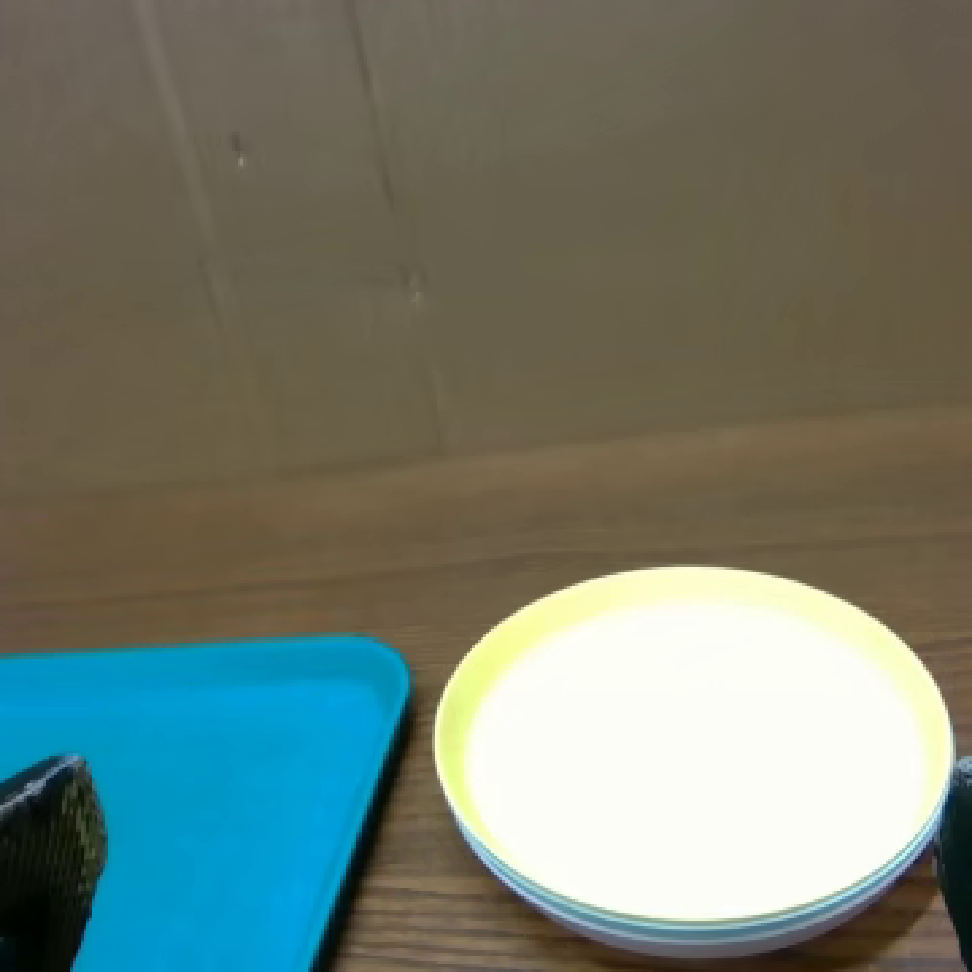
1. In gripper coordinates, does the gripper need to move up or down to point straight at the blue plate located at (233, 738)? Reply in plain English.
It's down.
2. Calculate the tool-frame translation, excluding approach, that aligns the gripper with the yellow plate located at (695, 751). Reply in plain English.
You'd move 6.6 cm right and 15.7 cm down.
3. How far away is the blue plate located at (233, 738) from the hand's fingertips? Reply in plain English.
33.7 cm away.
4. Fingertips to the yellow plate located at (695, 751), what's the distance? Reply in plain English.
25.1 cm in a straight line.
